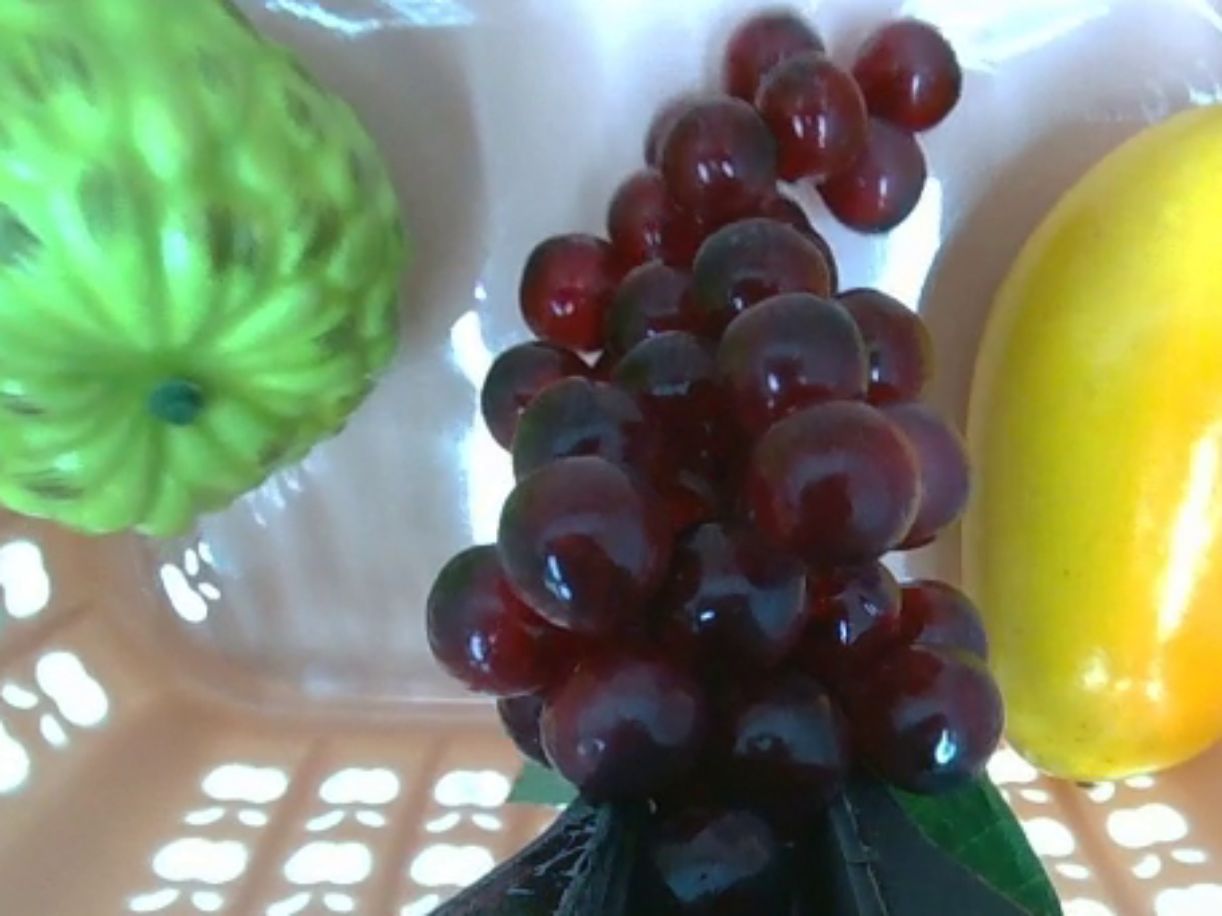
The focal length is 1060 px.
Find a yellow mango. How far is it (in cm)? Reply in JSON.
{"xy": [1156, 406], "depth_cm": 16.7}
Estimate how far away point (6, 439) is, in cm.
13.5
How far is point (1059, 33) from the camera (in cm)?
19.1
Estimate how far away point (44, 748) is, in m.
0.184
